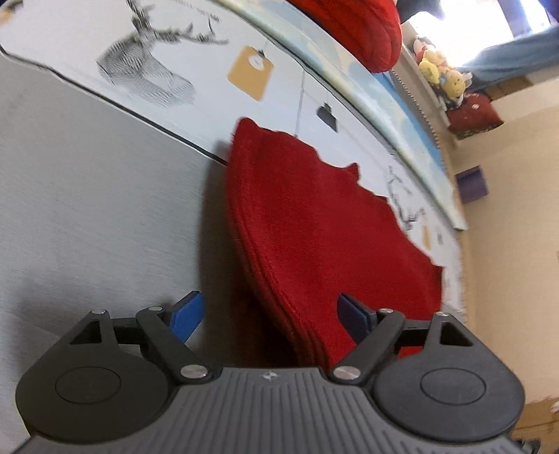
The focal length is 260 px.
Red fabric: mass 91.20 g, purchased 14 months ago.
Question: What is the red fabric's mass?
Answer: The red fabric's mass is 91.20 g.

Question: Can you estimate how far the spot at (324, 30) is from the printed bedsheet at (87, 195)? A rough figure will do. Answer in a sentence.
Answer: My estimate is 771 mm.

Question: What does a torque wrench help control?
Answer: How tightly a fastener is turned

Question: Looking at this photo, what's the depth of the spot at (380, 81)? A rough figure will do. Answer in a sentence.
Answer: It's roughly 775 mm from the lens.

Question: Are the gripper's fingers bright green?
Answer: No, they're black.

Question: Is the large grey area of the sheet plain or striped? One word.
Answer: Plain

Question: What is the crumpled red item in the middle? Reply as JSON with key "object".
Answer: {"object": "cloth"}

Question: Tell me the distance from the viewpoint to the printed bedsheet at (87, 195). A rough figure will do. Tell me briefly.
Answer: About 167 mm from the camera.

Question: Given the spot at (267, 65) and the spot at (379, 334), return the one farther from the camera. Tell me briefly.
Answer: The spot at (267, 65).

